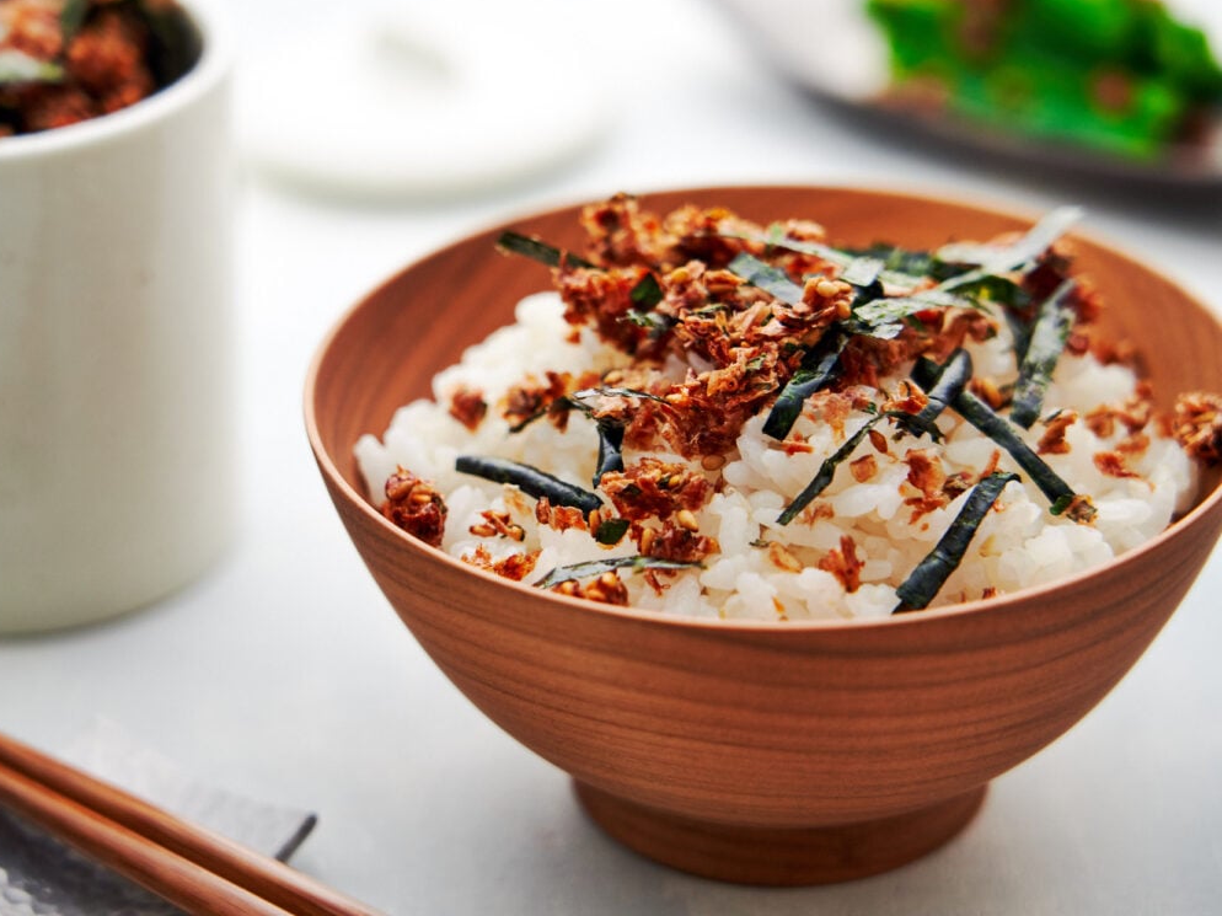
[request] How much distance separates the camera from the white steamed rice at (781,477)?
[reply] 12.9 inches
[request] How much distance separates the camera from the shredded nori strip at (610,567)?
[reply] 12.8 inches
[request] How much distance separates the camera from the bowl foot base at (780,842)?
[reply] 13.5 inches
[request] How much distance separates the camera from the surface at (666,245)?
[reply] 14.3 inches
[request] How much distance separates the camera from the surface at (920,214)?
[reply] 15.7 inches
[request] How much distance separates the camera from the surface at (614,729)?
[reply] 12.3 inches
